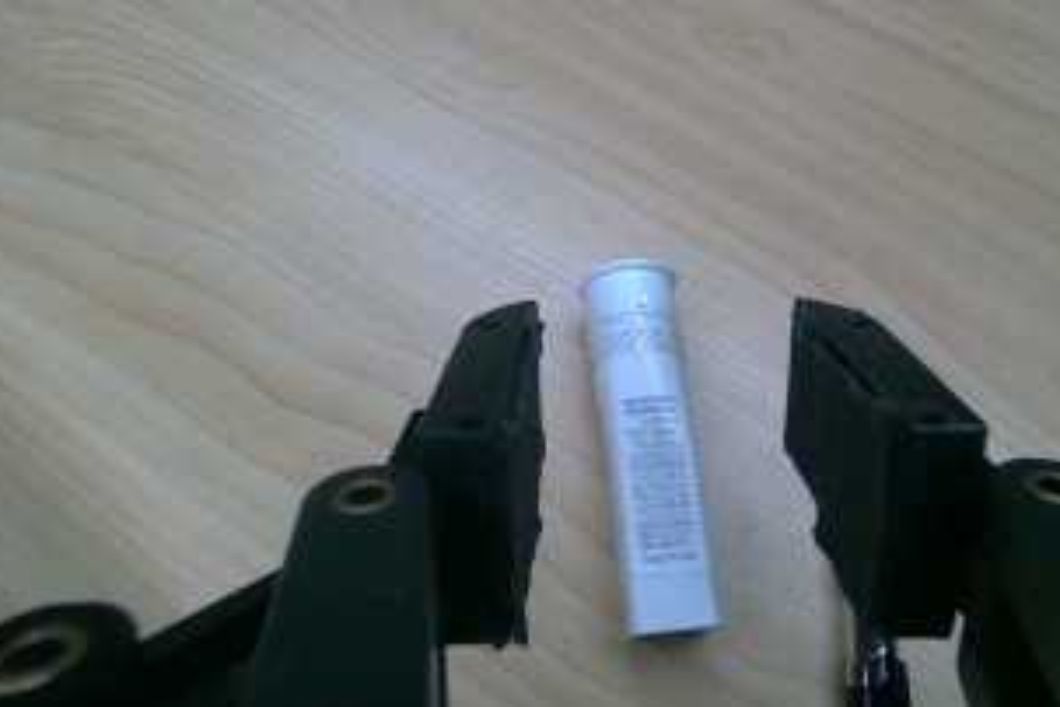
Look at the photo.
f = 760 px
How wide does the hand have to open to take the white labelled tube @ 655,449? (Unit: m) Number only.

0.02

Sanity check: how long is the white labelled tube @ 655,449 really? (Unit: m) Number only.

0.09

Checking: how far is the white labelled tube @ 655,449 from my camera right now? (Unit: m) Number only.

0.18

